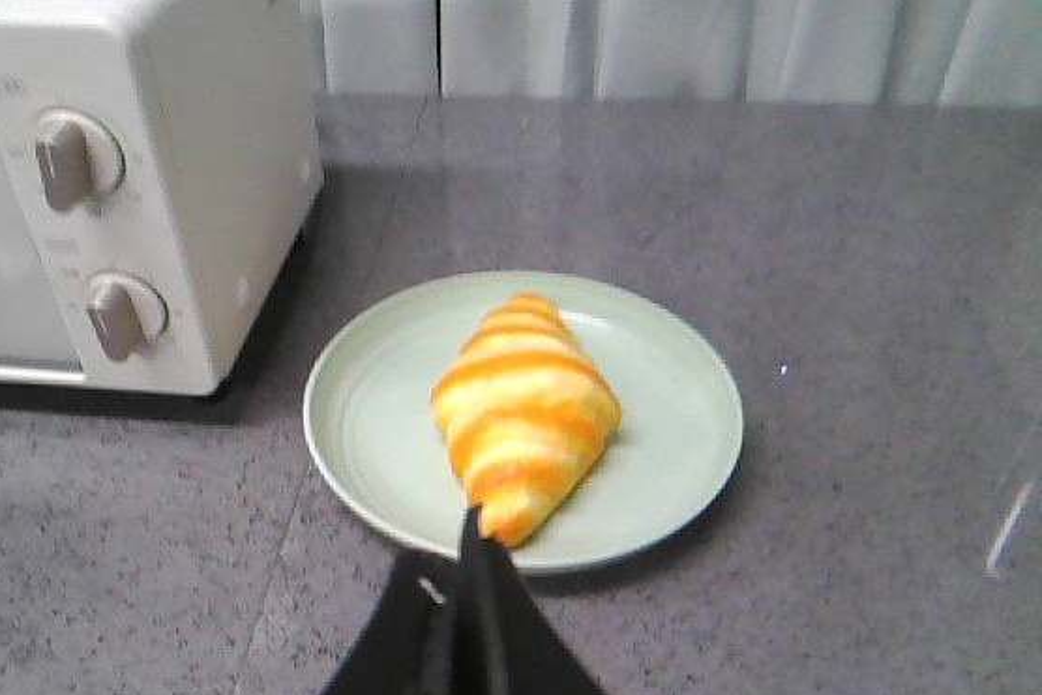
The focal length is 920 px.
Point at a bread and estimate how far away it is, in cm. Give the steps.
Pixel: (527, 411)
Endpoints: (451, 464), (596, 367)
Size in the image = sqrt((596 - 451)^2 + (464 - 367)^2) = 174 px
Physical size ≈ 7.6 cm
Distance = focal length * physical size / size in the image = 920 * 7.6 / 174 = 40.2 cm
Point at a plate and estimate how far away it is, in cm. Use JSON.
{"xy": [377, 444], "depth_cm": 43.0}
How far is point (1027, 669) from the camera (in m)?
0.340
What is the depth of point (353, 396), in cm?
45.0
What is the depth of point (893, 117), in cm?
68.6
